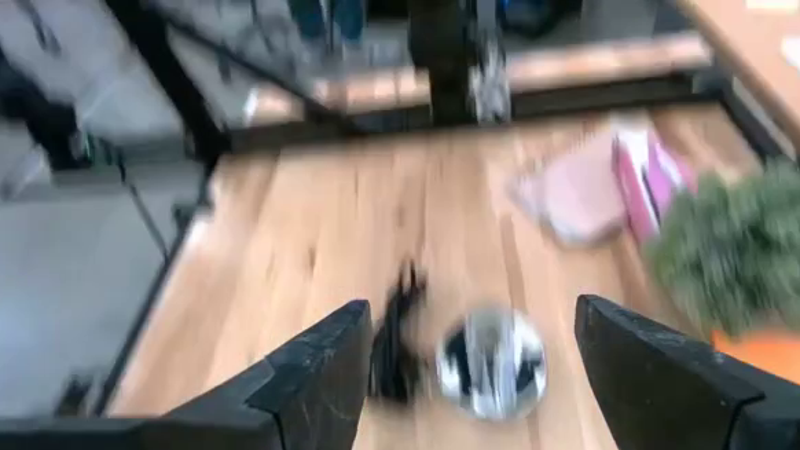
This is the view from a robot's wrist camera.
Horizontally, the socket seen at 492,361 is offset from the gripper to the right.
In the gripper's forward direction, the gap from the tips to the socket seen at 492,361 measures 23.4 cm.
